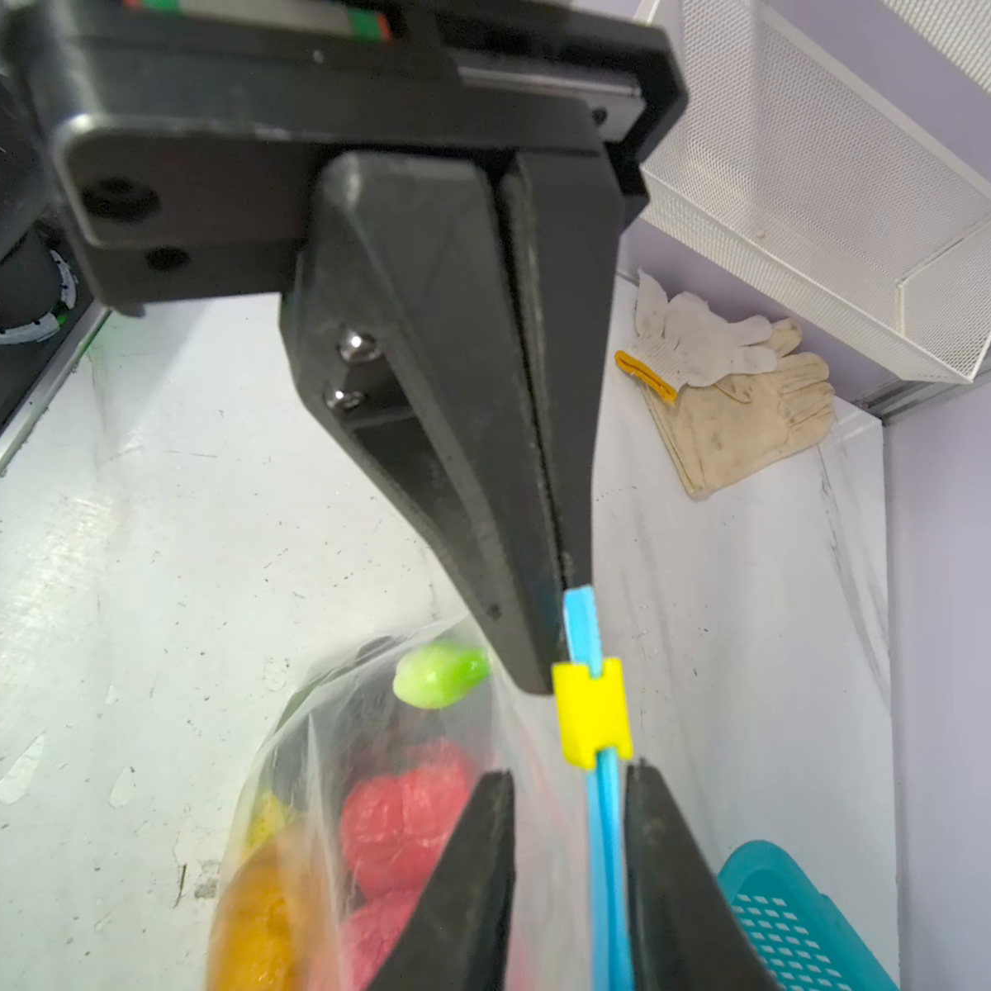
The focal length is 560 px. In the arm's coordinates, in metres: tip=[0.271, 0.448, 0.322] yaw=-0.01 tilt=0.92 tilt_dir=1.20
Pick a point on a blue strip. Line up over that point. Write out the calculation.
Blue strip: at (585, 630)
Where the gripper would land: (556, 796)
Offset right in the picture ≈ 0.000 m
Offset up in the picture ≈ 0.024 m
Picture right, in the arm's axes = (cos(yaw), sin(yaw)) = (cos(-0.01), sin(-0.01)) = (1.000, -0.010)
Picture up, in the arm's axes = (-sin(yaw), cos(yaw)) = (0.010, 1.000)
Move = offset right × picture right + offset up × picture up = 0.000 × (1.000, -0.010) + 0.024 × (0.010, 1.000) = (0.000, 0.024) m
Goal = tip + move = (0.271, 0.448) + (0.000, 0.024) = (0.271, 0.472) m
Distance to move = √(0.000² + 0.024²) = 0.024 m
Lined up to begin with (within 0.02 m)? 0.024 ≥ 0.02, so no
